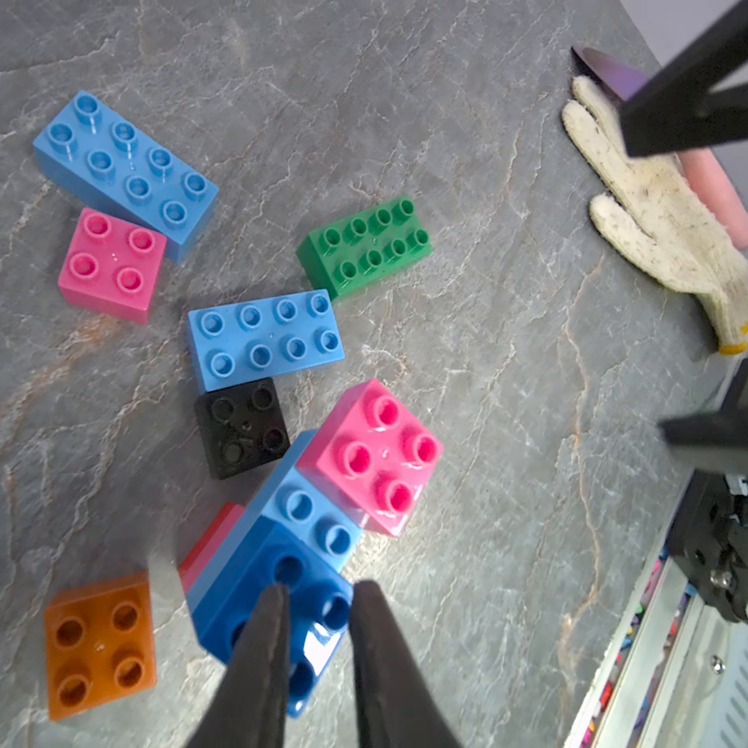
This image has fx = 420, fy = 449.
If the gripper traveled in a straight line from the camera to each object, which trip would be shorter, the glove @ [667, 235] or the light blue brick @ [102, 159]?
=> the light blue brick
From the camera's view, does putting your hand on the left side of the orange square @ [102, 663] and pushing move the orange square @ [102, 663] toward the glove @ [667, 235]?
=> yes
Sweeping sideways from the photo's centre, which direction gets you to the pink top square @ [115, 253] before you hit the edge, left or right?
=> left
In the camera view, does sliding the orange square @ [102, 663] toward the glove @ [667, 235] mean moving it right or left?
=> right
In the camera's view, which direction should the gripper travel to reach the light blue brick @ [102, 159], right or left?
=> left
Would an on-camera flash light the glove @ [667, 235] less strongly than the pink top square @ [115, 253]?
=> yes
